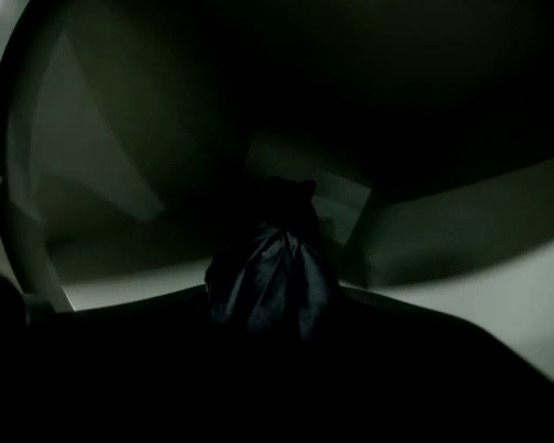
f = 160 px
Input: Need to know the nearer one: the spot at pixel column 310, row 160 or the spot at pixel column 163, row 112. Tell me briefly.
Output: The spot at pixel column 163, row 112 is nearer.
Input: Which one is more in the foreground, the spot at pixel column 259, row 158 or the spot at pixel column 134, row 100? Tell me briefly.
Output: The closer one is the spot at pixel column 134, row 100.
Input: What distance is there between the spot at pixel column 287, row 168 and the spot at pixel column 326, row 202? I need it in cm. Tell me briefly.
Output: It comes to 10.3 cm.
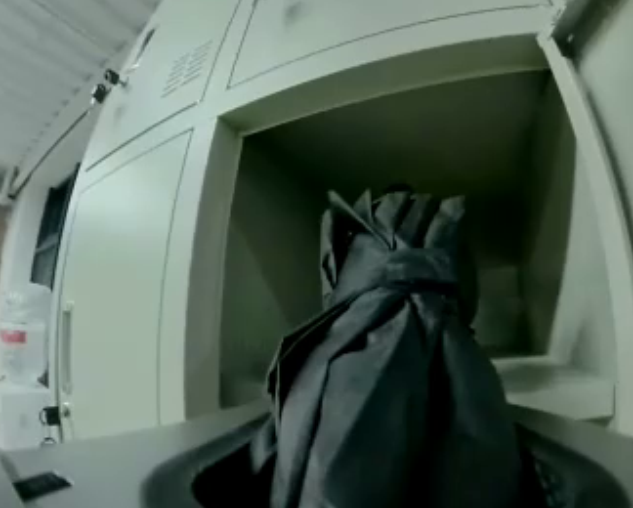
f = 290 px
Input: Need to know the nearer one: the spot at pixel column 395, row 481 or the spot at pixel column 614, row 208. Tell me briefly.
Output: The spot at pixel column 395, row 481 is nearer.
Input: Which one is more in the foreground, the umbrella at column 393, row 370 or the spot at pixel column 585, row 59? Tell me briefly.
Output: The closer one is the umbrella at column 393, row 370.
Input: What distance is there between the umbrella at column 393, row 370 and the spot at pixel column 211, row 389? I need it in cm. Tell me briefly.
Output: It comes to 16.9 cm.
